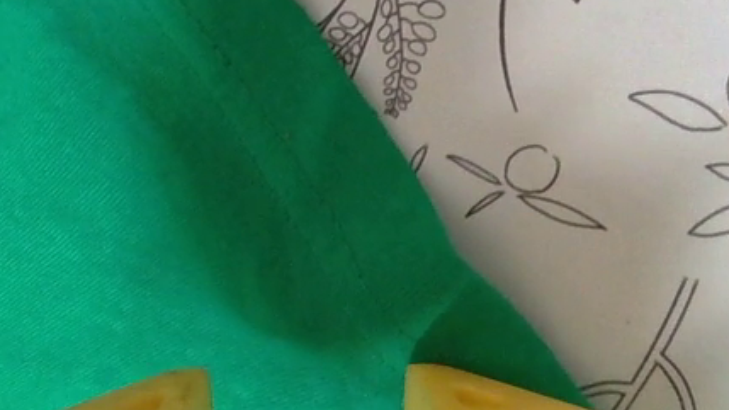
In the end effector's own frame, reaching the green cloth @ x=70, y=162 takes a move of four centimetres left, two centimetres up and three centimetres forward.
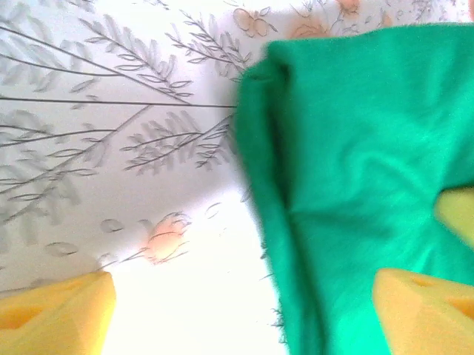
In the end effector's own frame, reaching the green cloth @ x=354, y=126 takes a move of five centimetres right, four centimetres up and five centimetres forward.
